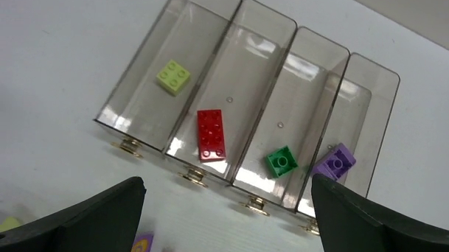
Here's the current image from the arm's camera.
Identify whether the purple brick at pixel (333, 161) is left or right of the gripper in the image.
The answer is right.
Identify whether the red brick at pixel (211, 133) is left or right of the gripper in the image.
The answer is left.
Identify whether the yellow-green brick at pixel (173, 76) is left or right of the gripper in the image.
The answer is left.
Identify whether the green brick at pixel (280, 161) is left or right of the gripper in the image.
The answer is right.
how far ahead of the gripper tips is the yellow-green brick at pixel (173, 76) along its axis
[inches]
That'd be 8.8 inches.
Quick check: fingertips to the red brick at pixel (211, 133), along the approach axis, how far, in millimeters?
164 millimeters or so.
